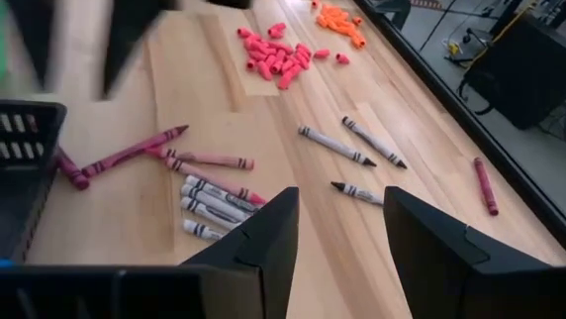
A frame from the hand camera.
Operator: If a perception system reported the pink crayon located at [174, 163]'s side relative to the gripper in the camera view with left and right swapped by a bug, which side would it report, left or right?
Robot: Right
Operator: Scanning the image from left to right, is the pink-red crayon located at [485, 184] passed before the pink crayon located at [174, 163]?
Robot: No
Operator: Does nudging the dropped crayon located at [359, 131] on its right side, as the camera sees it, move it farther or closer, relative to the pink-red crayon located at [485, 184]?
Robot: Farther
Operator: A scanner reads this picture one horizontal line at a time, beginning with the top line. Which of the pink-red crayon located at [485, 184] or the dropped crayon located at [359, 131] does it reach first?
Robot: The dropped crayon
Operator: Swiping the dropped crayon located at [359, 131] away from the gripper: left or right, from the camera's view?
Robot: Right
